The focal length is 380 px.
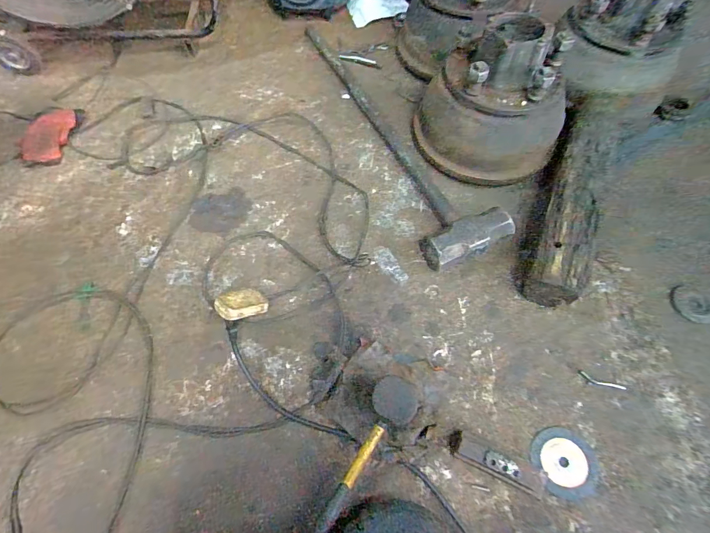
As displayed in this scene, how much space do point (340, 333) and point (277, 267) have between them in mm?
200

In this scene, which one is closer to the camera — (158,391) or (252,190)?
(158,391)

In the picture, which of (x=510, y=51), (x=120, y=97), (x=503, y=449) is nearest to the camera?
(x=503, y=449)

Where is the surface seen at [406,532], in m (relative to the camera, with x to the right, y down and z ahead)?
(0.072, 0.373, 0.531)

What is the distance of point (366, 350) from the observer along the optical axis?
686 mm

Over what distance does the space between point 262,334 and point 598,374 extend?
0.640 meters

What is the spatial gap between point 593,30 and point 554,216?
1.608 feet

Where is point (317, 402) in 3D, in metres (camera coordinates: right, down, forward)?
(-0.065, 0.236, 0.657)

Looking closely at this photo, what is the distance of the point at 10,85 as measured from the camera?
1.066m

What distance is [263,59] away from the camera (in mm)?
1071

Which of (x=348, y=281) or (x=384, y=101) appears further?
(x=384, y=101)

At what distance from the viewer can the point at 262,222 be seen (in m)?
0.837

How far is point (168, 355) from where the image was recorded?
2.283 ft

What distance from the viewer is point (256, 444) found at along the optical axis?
623mm

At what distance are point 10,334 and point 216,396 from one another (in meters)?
0.428

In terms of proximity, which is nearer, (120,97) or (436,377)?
(436,377)

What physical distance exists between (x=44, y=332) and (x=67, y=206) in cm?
30.5

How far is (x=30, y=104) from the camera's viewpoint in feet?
3.247

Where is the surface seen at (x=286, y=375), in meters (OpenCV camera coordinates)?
(-0.124, 0.198, 0.685)

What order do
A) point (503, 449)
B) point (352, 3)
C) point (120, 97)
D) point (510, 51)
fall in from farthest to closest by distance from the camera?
point (352, 3), point (120, 97), point (510, 51), point (503, 449)

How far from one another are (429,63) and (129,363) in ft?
3.152

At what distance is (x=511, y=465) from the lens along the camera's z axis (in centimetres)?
57.1

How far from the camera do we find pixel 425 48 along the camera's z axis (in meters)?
0.974
